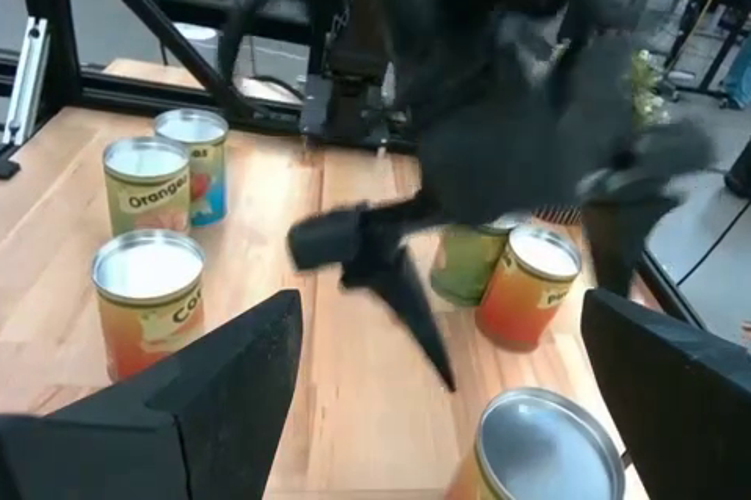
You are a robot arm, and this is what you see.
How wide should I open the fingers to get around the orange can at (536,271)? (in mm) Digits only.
62

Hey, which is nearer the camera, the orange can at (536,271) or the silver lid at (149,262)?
silver lid

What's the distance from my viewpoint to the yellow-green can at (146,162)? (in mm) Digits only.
415

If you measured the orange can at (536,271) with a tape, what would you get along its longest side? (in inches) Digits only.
4.5

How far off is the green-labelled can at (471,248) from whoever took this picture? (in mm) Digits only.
468

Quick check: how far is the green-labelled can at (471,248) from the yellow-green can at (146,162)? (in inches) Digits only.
11.4

